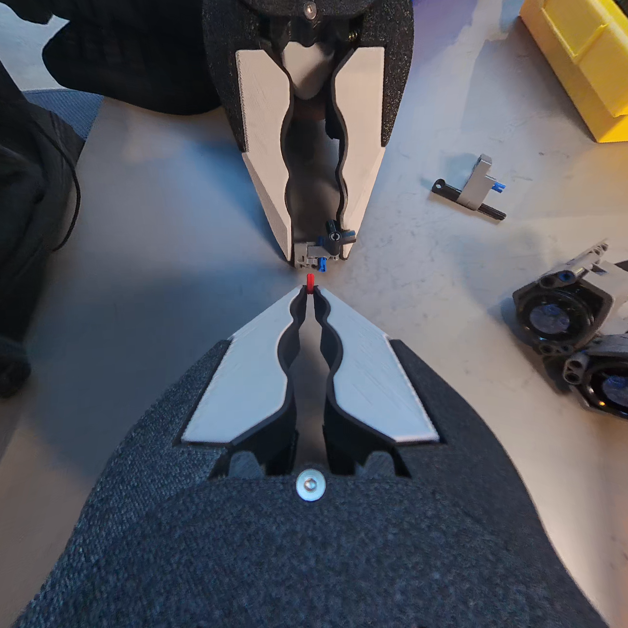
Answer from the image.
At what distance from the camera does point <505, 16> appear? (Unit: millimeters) I'd estimate 275 mm.
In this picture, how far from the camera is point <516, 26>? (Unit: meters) Point <516, 26> sits about 0.269 m away.
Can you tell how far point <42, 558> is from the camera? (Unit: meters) I'd say 0.122 m.
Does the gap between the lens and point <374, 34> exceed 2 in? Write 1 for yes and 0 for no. 1
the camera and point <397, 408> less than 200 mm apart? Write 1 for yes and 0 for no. 1
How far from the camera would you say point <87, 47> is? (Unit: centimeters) 21.6 cm, roughly.
